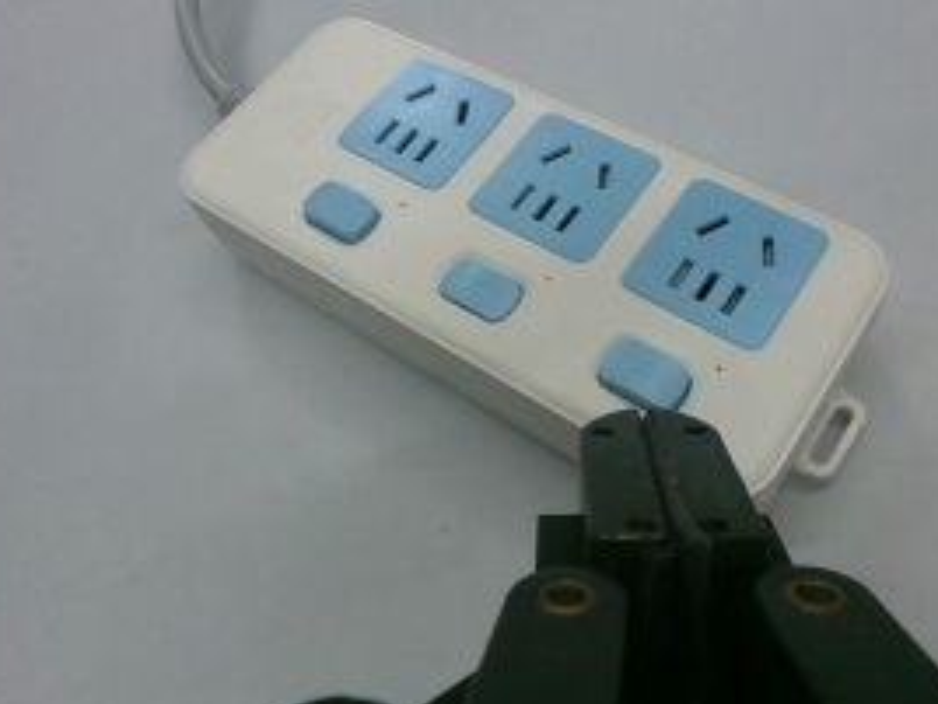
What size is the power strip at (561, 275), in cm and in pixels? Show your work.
Real size: about 17.3 cm
Endpoints: (220, 126), (858, 406)
Size in pixels = sqrt((858 - 220)^2 + (406 - 126)^2) = 697 px
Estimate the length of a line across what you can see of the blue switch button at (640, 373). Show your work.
Real size: about 1.9 cm
Endpoints: (603, 355), (685, 396)
Size in pixels = sqrt((685 - 603)^2 + (396 - 355)^2) = 92 px
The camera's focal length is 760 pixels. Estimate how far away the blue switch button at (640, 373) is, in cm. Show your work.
Distance = focal length * real size / size in pixels = 760 * 1.9 / 92 = 15.7 cm
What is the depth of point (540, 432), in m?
0.17
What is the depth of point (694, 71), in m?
0.23
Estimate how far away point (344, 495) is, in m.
0.18
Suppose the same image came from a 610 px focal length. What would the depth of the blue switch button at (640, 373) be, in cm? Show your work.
Distance = focal length * real size / size in pixels = 610 * 1.9 / 92 = 12.6 cm
